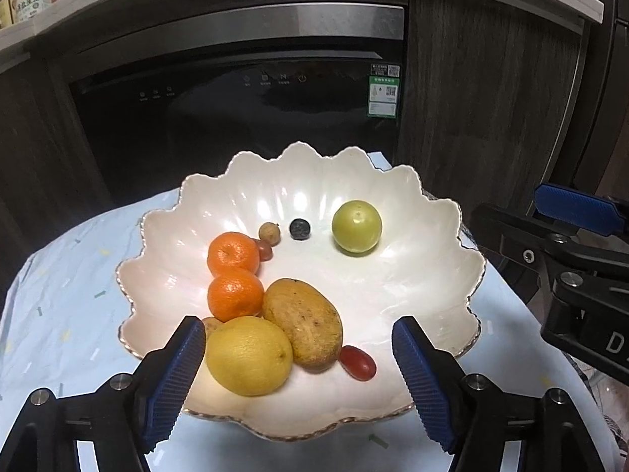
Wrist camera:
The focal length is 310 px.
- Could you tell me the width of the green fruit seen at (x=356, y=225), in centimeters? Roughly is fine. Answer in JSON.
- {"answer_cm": 5}
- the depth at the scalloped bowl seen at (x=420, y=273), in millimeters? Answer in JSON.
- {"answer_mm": 255}
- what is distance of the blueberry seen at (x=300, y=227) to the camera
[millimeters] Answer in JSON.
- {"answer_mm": 309}
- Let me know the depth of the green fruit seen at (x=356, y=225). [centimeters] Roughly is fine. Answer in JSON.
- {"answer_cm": 27}
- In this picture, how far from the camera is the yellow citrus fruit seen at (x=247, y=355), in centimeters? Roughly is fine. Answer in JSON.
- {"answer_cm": 17}
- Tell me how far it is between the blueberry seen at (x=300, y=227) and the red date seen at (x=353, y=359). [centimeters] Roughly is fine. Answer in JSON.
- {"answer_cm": 15}
